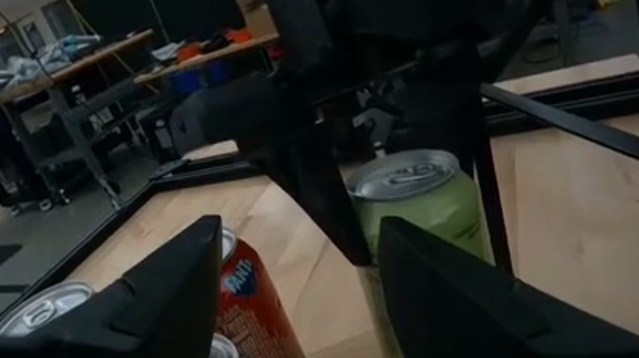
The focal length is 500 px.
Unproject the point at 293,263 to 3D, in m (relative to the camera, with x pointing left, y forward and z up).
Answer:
(0.029, 0.523, -0.088)

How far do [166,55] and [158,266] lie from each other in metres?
3.347

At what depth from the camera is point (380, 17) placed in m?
0.206

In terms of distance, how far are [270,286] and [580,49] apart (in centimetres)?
309.4

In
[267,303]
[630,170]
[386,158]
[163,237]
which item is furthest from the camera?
[163,237]

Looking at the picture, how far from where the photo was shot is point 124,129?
4.029 metres

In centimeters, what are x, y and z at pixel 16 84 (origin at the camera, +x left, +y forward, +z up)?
(216.7, 327.8, 67.0)

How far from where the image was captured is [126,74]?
143.96 inches

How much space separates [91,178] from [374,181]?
13.735 ft

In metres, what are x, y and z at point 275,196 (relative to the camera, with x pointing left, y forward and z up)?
(0.063, 0.688, -0.024)

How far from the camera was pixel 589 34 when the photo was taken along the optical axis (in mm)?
3048

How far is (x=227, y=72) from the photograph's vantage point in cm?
312.8

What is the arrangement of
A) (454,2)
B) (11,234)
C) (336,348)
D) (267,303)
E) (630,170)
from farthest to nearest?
(11,234)
(630,170)
(336,348)
(267,303)
(454,2)

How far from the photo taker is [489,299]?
0.239 feet

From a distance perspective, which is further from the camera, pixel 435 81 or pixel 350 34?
pixel 435 81

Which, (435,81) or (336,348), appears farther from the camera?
(336,348)

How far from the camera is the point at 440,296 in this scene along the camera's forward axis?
0.082 m

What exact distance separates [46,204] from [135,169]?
0.819m

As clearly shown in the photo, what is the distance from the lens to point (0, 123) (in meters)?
3.564

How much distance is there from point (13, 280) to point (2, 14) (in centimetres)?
318.8

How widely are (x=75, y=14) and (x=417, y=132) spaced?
502.9 cm

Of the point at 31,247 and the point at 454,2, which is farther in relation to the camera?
the point at 31,247

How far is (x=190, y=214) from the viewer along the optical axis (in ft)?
2.381
